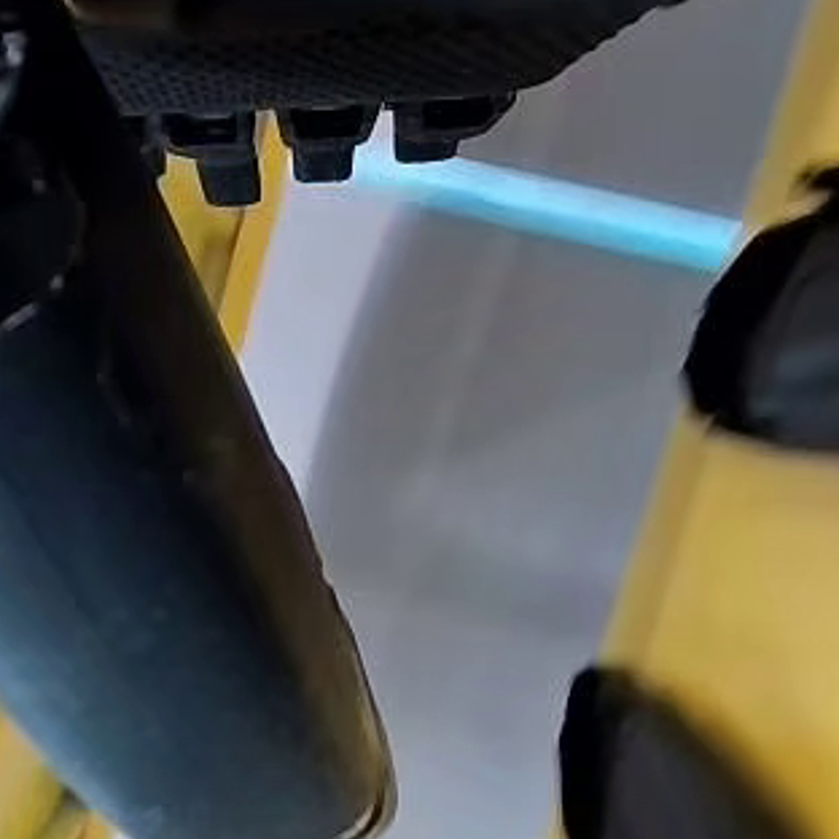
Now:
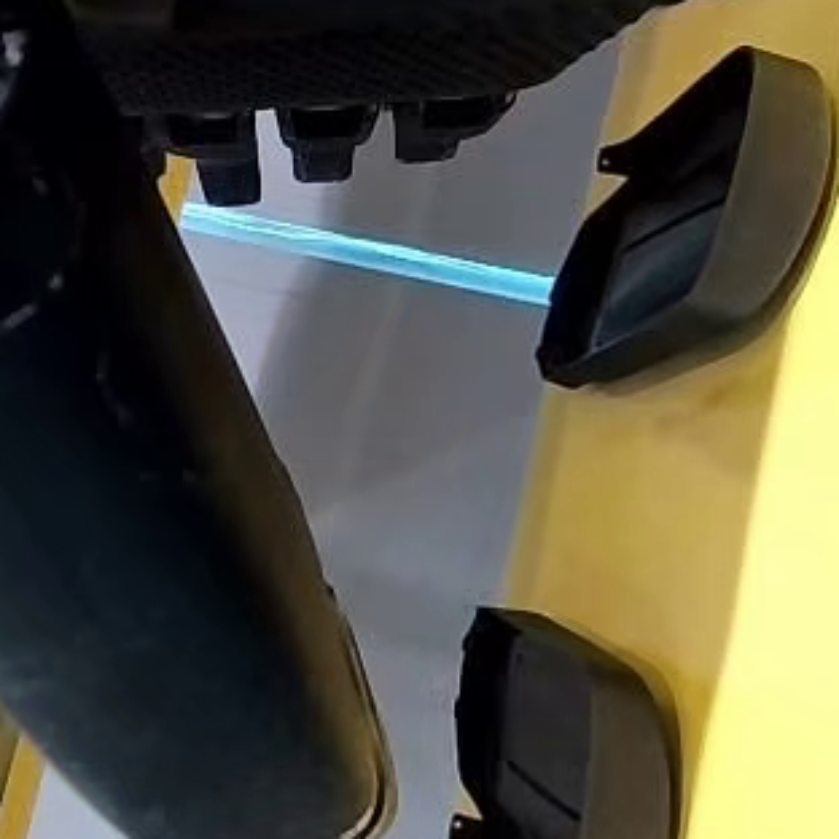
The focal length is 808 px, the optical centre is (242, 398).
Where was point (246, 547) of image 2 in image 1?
on the gripper
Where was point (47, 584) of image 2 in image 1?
on the gripper
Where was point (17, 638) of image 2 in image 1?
on the gripper
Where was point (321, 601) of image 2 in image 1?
on the gripper
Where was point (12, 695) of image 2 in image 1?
on the gripper
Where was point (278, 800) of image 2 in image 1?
on the gripper
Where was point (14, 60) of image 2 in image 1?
on the gripper
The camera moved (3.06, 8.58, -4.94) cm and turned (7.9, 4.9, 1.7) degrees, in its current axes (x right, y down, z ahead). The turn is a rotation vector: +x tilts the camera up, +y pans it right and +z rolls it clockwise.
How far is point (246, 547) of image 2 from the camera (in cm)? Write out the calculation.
In image 1: it moves with the camera, so can't triangulate
Depth by eye ≈ 6.5 cm
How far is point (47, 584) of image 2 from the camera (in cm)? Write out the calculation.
In image 1: it moves with the camera, so can't triangulate
Depth by eye ≈ 6.1 cm
